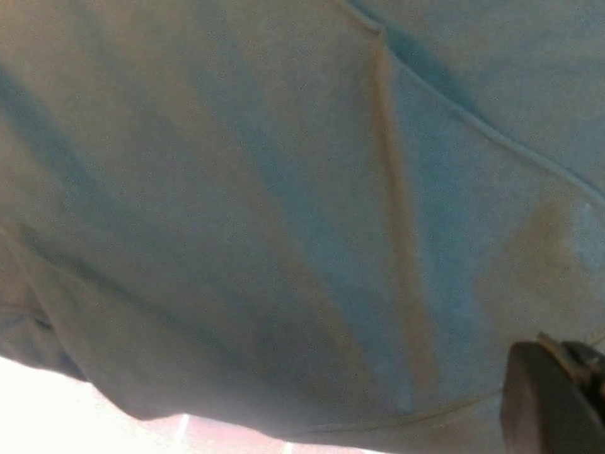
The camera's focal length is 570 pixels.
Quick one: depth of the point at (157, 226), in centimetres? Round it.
Maybe 25 cm.
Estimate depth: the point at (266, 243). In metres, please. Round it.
I'd estimate 0.24 m.
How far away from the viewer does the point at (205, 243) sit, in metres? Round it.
The point at (205, 243) sits about 0.25 m away.
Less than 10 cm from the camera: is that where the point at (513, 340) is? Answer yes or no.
no
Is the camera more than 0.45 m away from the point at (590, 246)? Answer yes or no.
no
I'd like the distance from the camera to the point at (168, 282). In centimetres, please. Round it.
25 cm from the camera.
